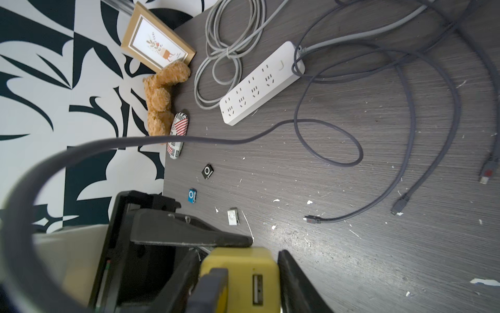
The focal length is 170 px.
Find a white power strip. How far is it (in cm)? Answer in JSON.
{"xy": [273, 76], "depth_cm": 39.2}
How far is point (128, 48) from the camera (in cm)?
56.9
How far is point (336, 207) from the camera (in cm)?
33.6
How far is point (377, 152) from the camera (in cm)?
29.9
